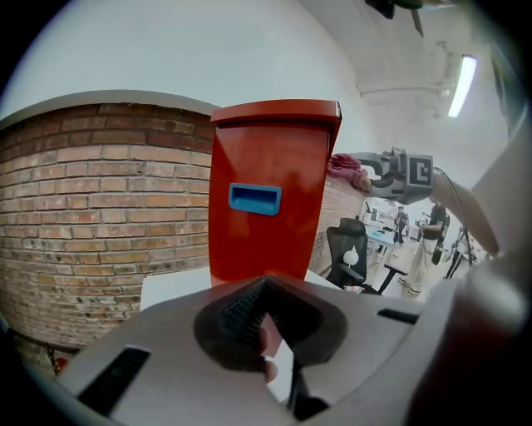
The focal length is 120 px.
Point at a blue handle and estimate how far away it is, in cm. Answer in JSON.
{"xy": [254, 197], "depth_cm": 17.3}
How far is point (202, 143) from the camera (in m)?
0.451
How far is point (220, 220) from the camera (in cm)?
20.0
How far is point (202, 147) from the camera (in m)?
0.457
